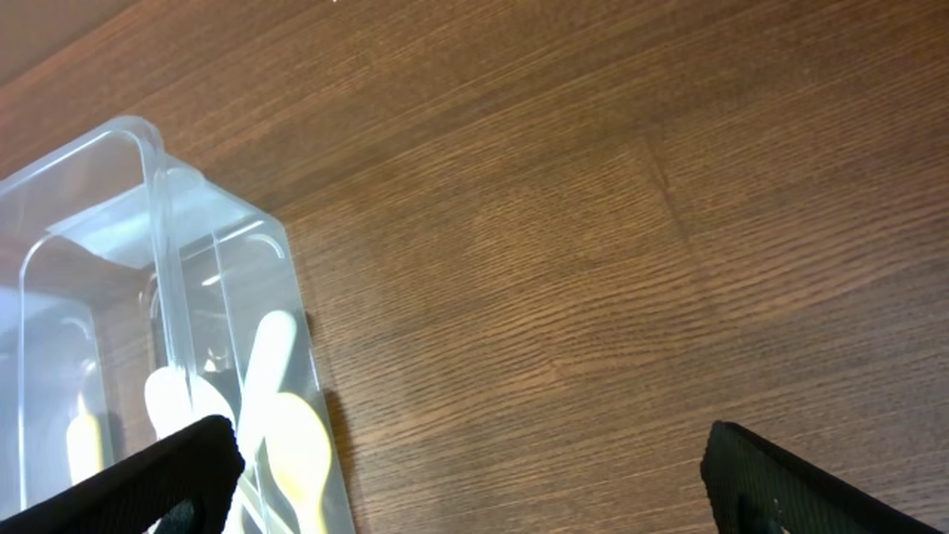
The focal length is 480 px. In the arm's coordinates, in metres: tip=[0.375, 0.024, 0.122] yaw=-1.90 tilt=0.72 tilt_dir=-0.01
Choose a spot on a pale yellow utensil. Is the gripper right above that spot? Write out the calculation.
Pale yellow utensil: pixel (294, 435)
Where the gripper would land: (548, 410)
Error right in the image ≈ -0.123 m
Error up in the image ≈ -0.014 m
Image right, in the arm's axes = (cos(yaw), sin(yaw)) = (cos(-1.90), sin(-1.90)) = (-0.323, -0.946)
Image up, in the arm's axes = (-sin(yaw), cos(yaw)) = (0.946, -0.323)
Move = error right × image right + error up × image up = -0.123 × (-0.323, -0.946) + (-0.014) × (0.946, -0.323) = (0.026, 0.121) m
Goal = tip + move = (0.375, 0.024) + (0.026, 0.121) = (0.401, 0.145) m
Length of the move = √(0.026² + 0.121²) = 0.124 m
Lined up (within 0.02 m)? 0.124 ≥ 0.02, so no
